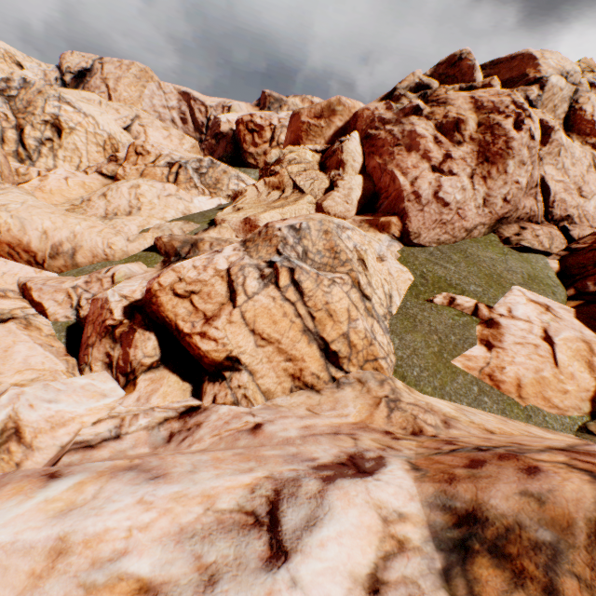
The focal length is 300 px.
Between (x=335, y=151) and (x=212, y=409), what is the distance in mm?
12067

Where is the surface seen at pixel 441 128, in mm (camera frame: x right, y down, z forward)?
(5764, -6808, 11938)

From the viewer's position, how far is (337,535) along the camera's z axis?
2268mm

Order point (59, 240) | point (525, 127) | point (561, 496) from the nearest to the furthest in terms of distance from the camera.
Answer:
point (561, 496)
point (59, 240)
point (525, 127)

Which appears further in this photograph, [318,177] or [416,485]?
[318,177]

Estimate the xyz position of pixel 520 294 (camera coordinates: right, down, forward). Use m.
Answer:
(6.61, -0.10, 8.87)

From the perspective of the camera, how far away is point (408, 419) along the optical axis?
18.4 ft

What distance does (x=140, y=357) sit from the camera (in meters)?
6.59

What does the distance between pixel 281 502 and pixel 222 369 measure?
4.35 m

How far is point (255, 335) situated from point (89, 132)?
45.6 meters

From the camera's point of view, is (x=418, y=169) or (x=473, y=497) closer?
(x=473, y=497)

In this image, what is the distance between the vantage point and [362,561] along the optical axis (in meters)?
2.14

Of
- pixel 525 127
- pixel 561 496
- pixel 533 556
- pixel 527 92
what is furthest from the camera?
pixel 527 92

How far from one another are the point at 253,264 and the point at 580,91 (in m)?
18.8

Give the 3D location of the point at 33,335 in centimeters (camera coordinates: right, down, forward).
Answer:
(-661, 94, 744)

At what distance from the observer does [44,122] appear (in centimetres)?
3512

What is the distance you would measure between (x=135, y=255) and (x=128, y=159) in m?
26.4

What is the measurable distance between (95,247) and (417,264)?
35.9ft

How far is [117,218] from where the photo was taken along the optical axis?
39.5 ft

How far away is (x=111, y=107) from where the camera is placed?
175 ft

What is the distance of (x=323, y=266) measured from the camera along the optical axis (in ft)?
24.7

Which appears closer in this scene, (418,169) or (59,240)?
(59,240)

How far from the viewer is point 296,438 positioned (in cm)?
433
